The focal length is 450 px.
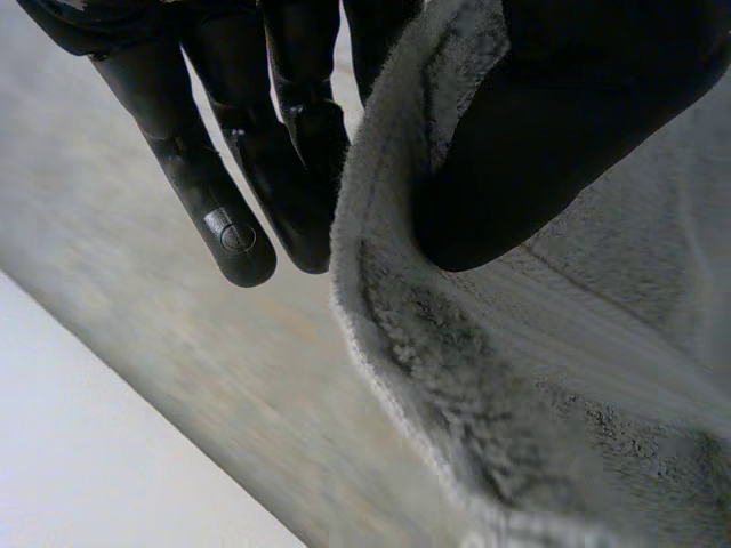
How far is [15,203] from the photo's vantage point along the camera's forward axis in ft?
2.545

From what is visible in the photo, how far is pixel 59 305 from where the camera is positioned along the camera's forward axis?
2.372 ft

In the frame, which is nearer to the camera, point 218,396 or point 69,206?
point 218,396

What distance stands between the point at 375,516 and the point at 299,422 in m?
0.149

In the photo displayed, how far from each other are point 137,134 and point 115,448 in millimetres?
480

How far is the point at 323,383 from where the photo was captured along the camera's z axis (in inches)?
23.17

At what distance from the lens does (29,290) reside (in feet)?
2.445

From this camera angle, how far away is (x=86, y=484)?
56.8cm

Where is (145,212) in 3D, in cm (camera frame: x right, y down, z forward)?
(-34.6, -10.2, 69.9)

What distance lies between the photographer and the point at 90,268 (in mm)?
715

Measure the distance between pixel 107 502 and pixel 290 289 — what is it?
0.355 meters

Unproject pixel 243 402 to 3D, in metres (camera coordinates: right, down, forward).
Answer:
(-0.169, 0.172, 0.617)

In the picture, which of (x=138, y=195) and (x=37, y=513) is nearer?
(x=37, y=513)

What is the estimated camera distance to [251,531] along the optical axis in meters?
0.559

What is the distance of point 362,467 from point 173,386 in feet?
0.989

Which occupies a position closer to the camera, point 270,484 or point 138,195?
point 270,484

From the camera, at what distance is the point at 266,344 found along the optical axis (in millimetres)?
617

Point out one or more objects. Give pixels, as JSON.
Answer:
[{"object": "towel", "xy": [549, 389]}]
